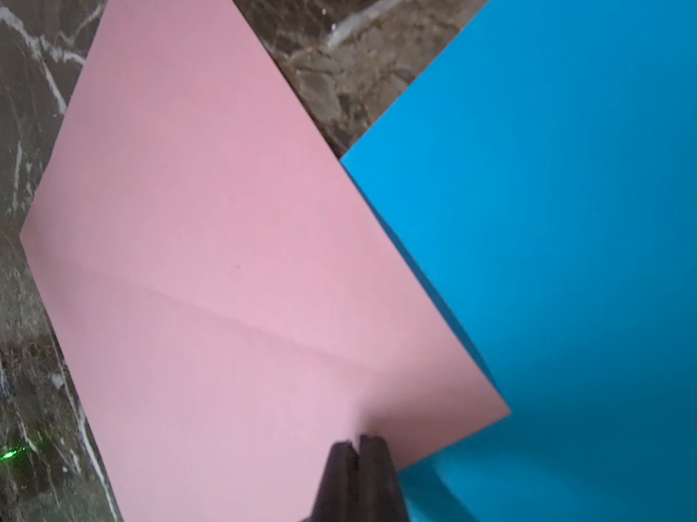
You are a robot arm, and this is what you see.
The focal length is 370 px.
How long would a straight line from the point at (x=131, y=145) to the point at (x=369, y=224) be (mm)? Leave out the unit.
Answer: 109
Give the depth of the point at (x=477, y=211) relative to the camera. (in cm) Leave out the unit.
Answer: 7.8
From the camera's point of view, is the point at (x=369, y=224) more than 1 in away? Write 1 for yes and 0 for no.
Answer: 1
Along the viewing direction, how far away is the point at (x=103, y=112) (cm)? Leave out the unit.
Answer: 15.4
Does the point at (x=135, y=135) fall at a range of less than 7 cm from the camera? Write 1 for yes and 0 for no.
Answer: 0
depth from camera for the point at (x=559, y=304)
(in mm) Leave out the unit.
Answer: 71
